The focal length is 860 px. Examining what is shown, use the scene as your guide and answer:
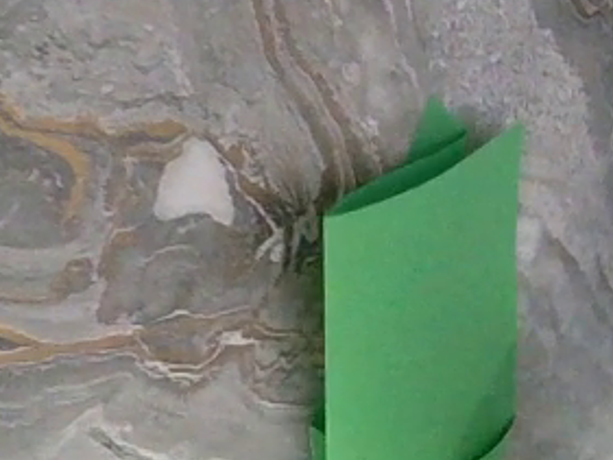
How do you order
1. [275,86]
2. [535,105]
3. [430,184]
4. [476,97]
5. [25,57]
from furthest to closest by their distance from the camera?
[535,105], [476,97], [430,184], [275,86], [25,57]

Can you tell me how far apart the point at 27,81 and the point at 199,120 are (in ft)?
0.133

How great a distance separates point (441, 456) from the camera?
0.843 ft

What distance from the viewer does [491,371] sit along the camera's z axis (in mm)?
272

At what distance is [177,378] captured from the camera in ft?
0.598

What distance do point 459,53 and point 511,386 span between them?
0.109m

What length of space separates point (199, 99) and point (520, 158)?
129 millimetres

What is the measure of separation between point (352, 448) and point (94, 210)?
0.322ft

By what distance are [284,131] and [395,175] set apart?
40 millimetres

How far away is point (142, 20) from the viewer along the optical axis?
0.163 m

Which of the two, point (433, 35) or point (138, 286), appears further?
point (433, 35)

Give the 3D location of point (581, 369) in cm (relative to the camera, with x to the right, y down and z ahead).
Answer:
(9.8, 5.0, 32.0)

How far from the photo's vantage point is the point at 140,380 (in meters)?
0.175

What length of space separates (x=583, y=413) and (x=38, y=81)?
24.9cm

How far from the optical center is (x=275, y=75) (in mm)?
191

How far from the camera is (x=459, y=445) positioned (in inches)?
10.38

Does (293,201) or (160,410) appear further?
(293,201)

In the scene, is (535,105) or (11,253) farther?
(535,105)

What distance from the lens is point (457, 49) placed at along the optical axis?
0.785 ft

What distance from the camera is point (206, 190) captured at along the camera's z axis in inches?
7.12

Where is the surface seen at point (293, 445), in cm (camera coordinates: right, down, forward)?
(-0.4, 5.3, 21.2)

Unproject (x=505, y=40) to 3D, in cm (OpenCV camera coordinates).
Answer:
(5.8, -5.6, 25.6)

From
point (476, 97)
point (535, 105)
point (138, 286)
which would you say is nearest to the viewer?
point (138, 286)
